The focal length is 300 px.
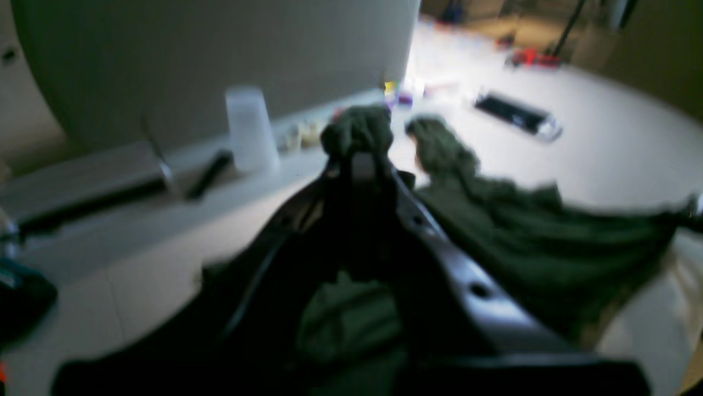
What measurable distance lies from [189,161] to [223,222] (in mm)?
173

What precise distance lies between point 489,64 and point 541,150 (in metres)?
0.483

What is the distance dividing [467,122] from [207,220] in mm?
589

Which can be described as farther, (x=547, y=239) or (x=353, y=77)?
(x=353, y=77)

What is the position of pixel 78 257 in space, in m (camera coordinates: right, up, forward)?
(-0.371, -0.075, 0.392)

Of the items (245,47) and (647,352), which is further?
(245,47)

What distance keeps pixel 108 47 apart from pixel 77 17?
4.4cm

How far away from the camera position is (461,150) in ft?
1.990

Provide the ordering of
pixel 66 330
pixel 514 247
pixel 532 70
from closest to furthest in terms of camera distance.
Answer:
pixel 66 330 → pixel 514 247 → pixel 532 70

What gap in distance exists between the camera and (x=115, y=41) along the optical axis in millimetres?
421

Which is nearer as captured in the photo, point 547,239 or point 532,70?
point 547,239

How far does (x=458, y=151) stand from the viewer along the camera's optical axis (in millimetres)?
607

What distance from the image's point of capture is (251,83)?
1.867ft

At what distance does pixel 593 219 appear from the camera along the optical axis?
49.8 cm

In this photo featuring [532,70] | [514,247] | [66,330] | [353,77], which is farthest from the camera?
[532,70]

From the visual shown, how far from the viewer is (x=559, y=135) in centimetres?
68.9

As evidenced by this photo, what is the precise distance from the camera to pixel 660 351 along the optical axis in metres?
0.357

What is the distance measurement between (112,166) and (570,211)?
765 mm

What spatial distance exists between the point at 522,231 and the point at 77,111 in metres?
0.711

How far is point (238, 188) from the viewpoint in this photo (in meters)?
0.503

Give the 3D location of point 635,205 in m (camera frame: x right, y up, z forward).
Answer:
(0.505, -0.009, 0.534)

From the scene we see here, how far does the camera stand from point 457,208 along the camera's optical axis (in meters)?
0.504

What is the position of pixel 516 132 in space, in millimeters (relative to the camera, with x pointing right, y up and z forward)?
(368, 159, 687)
